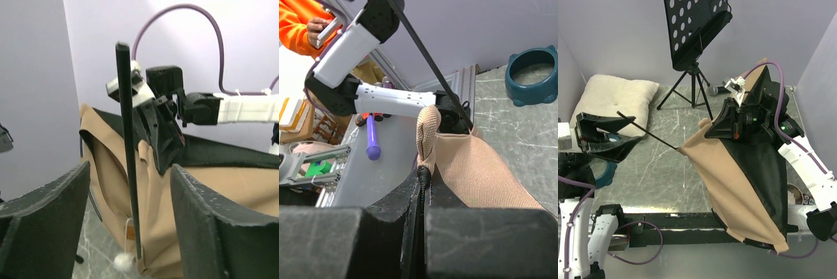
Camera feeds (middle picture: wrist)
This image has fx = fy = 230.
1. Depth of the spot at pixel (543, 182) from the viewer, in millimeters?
It's 472mm away.
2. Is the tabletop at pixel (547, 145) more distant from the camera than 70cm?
Nope.
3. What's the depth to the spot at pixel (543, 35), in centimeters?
It's 66.7cm away.
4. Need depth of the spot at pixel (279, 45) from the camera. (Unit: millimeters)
Close to 2542mm.
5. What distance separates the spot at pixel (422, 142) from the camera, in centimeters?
It's about 12.0cm away.
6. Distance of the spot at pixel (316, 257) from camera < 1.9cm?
Nope.
